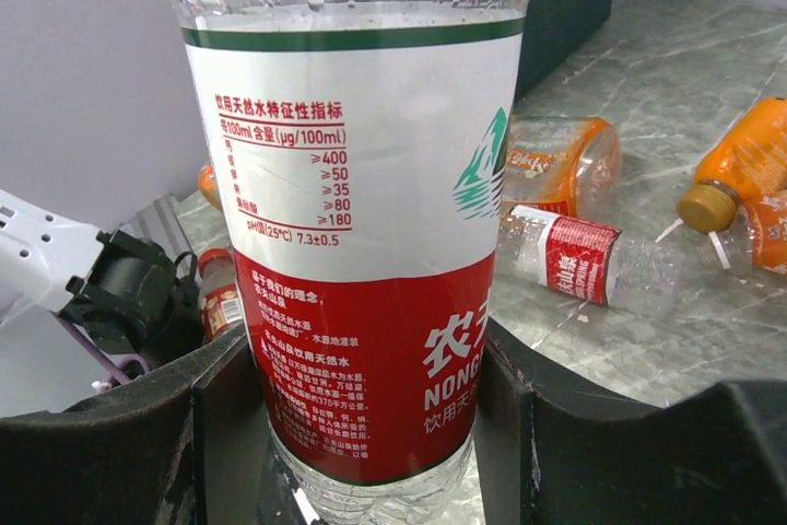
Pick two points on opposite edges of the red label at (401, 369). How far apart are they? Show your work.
Physical size ≈ 4.7 cm
Endpoints: (259, 368), (479, 370)
Size in pixels = √((479 − 259)² + (370 − 368)²) = 220 px
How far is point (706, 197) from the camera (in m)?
0.373
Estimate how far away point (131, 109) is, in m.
0.602
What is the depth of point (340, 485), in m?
0.105
